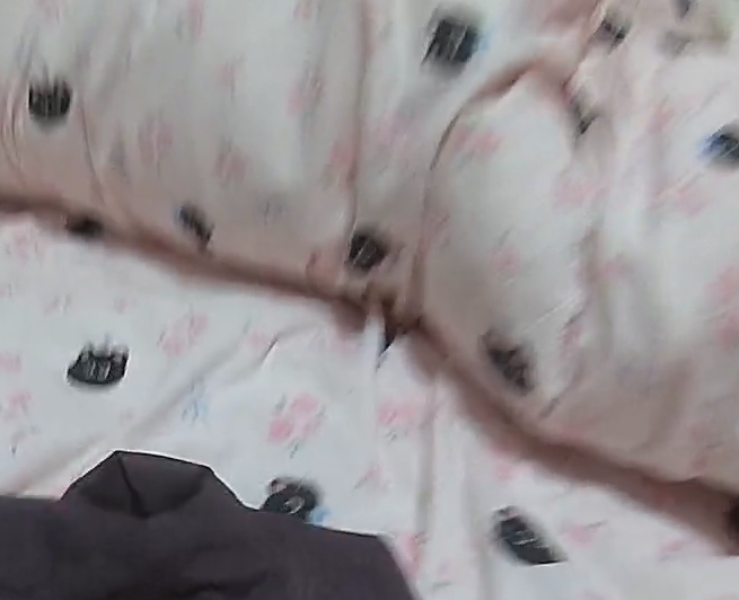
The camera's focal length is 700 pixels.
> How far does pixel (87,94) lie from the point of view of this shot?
14.3 inches
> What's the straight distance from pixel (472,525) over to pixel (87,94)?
11.8 inches
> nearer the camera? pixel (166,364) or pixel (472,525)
pixel (472,525)
